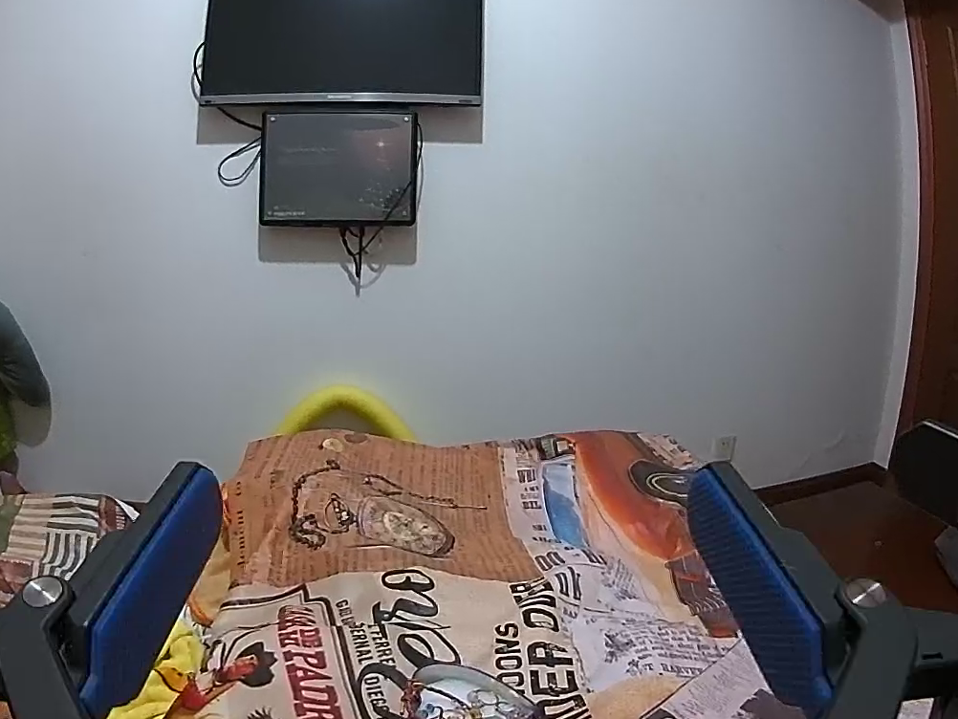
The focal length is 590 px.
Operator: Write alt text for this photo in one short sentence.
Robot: An open gripper with blue pads faces a printed cloth surface, with screens mounted on a pale wall behind it.
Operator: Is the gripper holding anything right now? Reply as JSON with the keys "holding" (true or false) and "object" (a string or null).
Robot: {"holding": false, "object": null}
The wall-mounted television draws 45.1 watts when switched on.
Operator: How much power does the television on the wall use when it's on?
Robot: It uses 45.1 watts when switched on.
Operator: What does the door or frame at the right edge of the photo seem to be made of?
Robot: Reddish-brown wood
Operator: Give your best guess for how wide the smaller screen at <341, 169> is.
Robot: 0.4 metres
